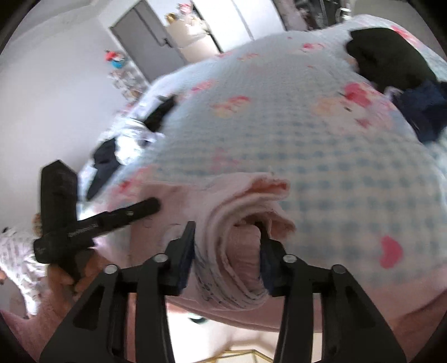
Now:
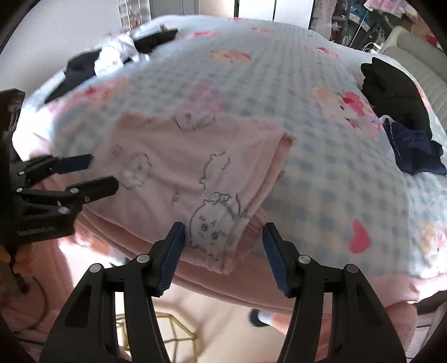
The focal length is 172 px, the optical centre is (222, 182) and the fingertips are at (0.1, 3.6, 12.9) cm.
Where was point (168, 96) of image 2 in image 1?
[193, 176]
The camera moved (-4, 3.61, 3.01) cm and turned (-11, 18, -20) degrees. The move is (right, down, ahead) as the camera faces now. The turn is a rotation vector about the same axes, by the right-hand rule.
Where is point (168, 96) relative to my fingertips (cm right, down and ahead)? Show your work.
In image 1: (193, 176)
Lens distortion: too large to triangulate
Depth by eye: about 23.1 cm
Right of the camera: about -8.3 cm
Down from the camera: about -13.1 cm
From the fingertips = (right, down, depth) - fingertips = (-8.3, -13.1, 23.1) - (0.1, 3.6, 12.9) = (-8.4, -16.7, 10.2) cm
Would closing now pinch that exact spot? no
